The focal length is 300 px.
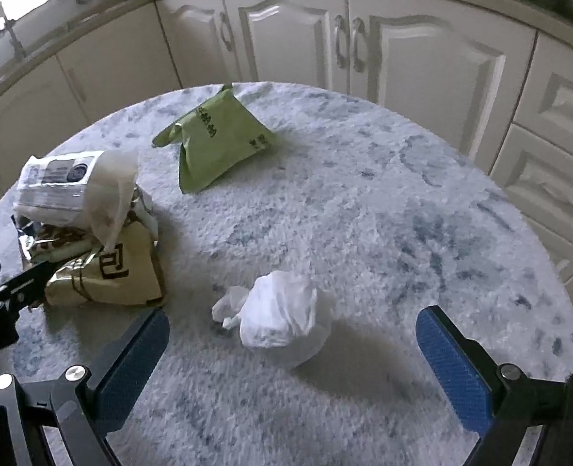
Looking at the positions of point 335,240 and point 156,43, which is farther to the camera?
point 156,43

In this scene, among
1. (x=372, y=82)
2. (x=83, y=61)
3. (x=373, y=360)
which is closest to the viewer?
(x=373, y=360)

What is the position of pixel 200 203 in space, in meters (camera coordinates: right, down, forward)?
(-0.053, -0.018, 0.178)

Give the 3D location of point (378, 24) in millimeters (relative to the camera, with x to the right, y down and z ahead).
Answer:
(188, -424, 480)

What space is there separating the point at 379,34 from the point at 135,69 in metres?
0.858

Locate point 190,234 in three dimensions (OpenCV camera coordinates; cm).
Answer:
(-5.5, 0.1, 16.5)

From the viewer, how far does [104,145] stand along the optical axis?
0.241 meters

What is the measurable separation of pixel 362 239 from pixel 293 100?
14.6 cm

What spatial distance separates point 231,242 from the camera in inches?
6.20

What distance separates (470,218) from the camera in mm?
146

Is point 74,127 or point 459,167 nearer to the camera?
point 459,167

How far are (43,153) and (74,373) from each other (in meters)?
1.060

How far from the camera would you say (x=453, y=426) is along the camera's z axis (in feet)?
0.294

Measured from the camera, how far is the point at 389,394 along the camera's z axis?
0.104 m

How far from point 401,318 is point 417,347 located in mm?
15

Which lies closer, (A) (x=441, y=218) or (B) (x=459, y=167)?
(A) (x=441, y=218)

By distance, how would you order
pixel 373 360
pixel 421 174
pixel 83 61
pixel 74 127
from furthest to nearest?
pixel 74 127 → pixel 83 61 → pixel 421 174 → pixel 373 360

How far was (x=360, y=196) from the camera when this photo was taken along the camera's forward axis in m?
0.165

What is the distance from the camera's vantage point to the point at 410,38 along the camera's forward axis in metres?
0.464

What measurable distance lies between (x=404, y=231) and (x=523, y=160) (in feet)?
1.899

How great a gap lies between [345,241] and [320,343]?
0.205ft

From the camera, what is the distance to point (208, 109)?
0.601 ft

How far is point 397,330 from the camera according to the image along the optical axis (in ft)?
0.391
